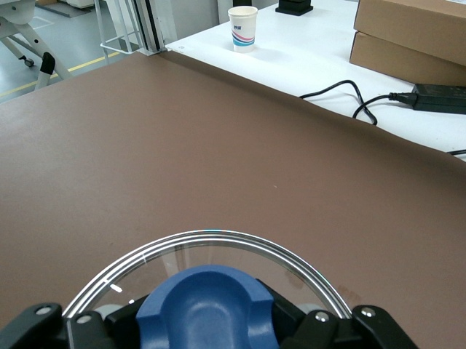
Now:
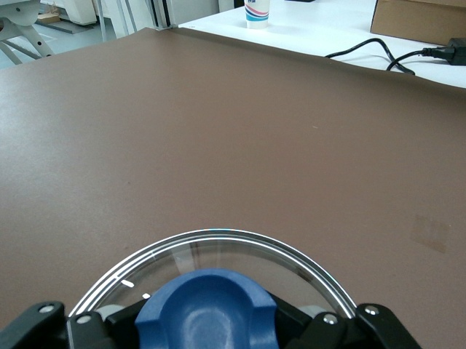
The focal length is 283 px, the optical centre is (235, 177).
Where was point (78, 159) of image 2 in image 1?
[71, 215]
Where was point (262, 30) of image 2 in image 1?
[248, 55]
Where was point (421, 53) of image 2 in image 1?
[387, 97]
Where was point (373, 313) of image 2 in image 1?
on the gripper
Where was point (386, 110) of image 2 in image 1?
[342, 167]
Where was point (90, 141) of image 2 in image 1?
[81, 195]
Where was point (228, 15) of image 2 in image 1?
[218, 32]
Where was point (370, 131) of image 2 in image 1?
[323, 192]
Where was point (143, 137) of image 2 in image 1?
[126, 192]
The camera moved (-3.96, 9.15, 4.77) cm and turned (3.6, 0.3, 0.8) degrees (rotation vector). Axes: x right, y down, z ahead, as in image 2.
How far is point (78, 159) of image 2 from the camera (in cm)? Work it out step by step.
Same point in image 1: (71, 215)
Lens distortion: small
Without the rotation = (71, 215) rotated by (-3.6, -0.3, -0.8) degrees = (68, 236)
Parallax in y = 236 - 159 = 77 px
Pixels from centre = 236 - 177 = 59 px
Depth = (focal length * move down - pixels from centre * move ahead) / parallax = (283 * 9.15 - 59 * 4.77) / 77 = (2589.45 - 281.43) / 77 = 2308.02 / 77 = 30.0 cm
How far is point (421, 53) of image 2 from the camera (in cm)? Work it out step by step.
Same point in image 1: (387, 97)
Lens distortion: small
Without the rotation = (387, 97) rotated by (-3.6, -0.3, -0.8) degrees = (382, 114)
Parallax in y = 114 - 53 = 61 px
Pixels from centre = 114 - 177 = -63 px
Depth = (focal length * move down - pixels from centre * move ahead) / parallax = (283 * 9.15 - (-63) * 4.77) / 61 = (2589.45 - (-300.51)) / 61 = 2889.96 / 61 = 47.4 cm
